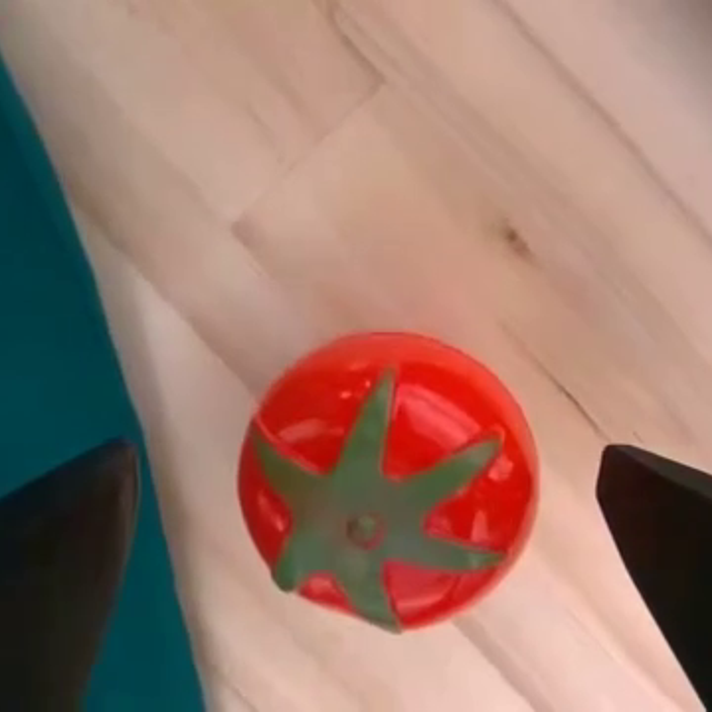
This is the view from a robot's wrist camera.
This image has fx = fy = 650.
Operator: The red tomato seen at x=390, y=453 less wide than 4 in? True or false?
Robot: true
